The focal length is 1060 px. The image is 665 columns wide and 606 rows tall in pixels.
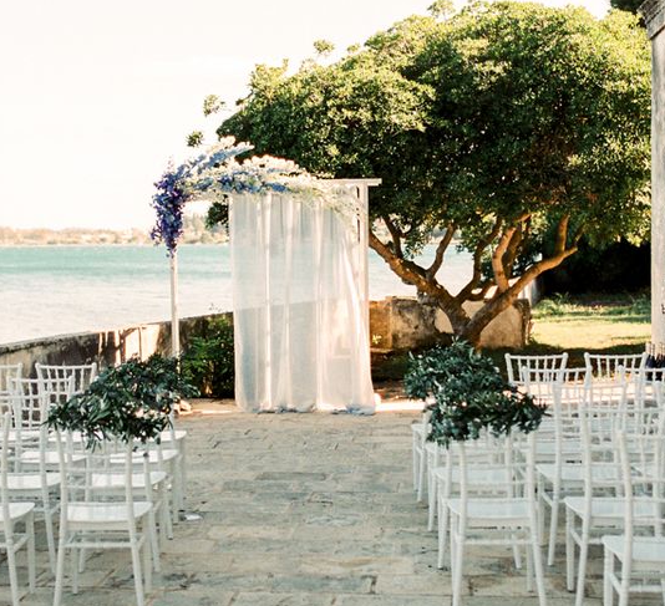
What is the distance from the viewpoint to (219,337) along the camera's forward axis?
11716 millimetres

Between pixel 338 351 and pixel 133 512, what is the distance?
5.96 meters

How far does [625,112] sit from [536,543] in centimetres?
832

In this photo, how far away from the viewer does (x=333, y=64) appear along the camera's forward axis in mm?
12295

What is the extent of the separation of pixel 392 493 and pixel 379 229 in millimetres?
7465

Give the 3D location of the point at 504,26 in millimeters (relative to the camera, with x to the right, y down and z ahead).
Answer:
(1971, -3160, 12126)

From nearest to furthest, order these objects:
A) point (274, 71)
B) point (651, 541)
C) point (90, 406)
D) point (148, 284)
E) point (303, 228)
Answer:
point (651, 541) < point (90, 406) < point (303, 228) < point (274, 71) < point (148, 284)

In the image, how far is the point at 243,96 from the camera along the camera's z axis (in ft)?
41.7

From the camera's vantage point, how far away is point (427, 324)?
1554 cm

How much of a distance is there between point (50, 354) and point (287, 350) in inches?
89.1

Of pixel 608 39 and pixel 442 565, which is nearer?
pixel 442 565

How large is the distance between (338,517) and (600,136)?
703 cm

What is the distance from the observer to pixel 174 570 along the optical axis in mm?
5197

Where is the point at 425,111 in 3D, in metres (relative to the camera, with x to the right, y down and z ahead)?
(1.03, -2.12, 11.72)

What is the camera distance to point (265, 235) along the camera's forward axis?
10.4 metres

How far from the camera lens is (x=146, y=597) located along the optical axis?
476 centimetres

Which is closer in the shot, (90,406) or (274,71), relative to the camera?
(90,406)

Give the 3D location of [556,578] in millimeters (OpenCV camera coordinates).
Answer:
(1052, 1296, 4975)

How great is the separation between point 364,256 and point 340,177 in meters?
1.55

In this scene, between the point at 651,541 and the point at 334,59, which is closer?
the point at 651,541

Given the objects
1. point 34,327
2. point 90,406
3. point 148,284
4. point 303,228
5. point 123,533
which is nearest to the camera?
point 90,406

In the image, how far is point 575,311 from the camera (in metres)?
21.3

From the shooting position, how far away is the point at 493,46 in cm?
1189
